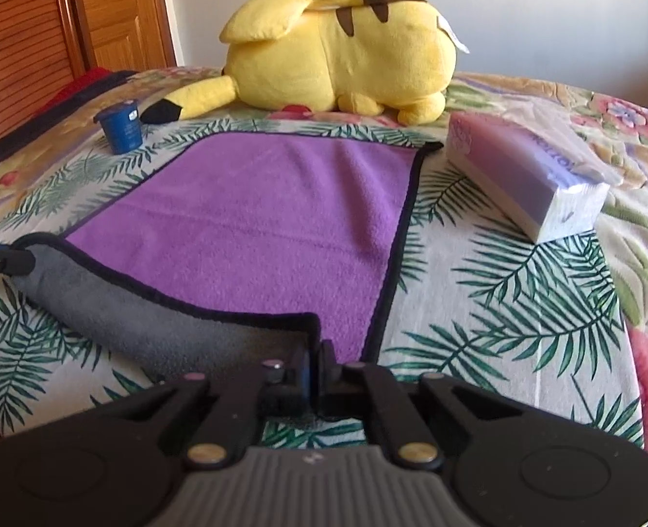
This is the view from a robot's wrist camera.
> Is pixel x=175, y=257 at less than 20 centimetres from the camera?
No
> Given pixel x=57, y=298 and pixel x=410, y=5, return the one closer to the camera.
Pixel x=57, y=298
> Of pixel x=425, y=400 and pixel x=536, y=22, is the latter farther from the camera?
Yes
> How far is it from pixel x=512, y=49 over to pixel x=500, y=11 (centimetres)? A rough figure will do. Write numbers in words.
Seventeen centimetres
> Would you say pixel x=512, y=49 lies more than 200 centimetres from where the camera is?
No
> How far is pixel x=500, y=11 from me, looking through this camera (centimetres)? A rough figure will do. Write numbers in words.
One hundred three centimetres
